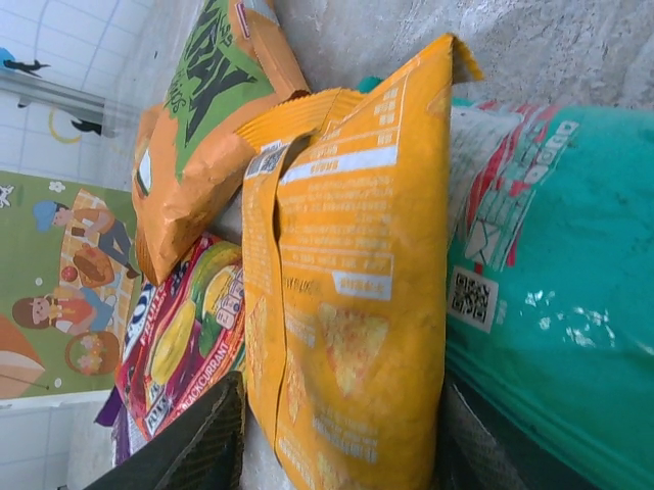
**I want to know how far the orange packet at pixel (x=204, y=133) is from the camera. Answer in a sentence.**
That's 0.197 meters.

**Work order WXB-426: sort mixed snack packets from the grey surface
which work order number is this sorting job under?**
The sorting job is under work order WXB-426.

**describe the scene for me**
A gripper's dark fingers are at the bottom edge, around a shiny packet in the middle of the view. Several other colourful packets lie around it on a grey surface. A tiled wall with cartoon decorations runs along the left side.

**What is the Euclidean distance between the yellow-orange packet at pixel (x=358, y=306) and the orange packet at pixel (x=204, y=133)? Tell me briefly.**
About 0.147 meters.

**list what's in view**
Several colourful packets, gripper fingers, grey surface, tiled wall, cartoon pictures

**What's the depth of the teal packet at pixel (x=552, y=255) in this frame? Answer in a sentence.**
The depth is 0.080 meters.

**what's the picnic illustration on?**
The picnic illustration is on the white tiled wall.

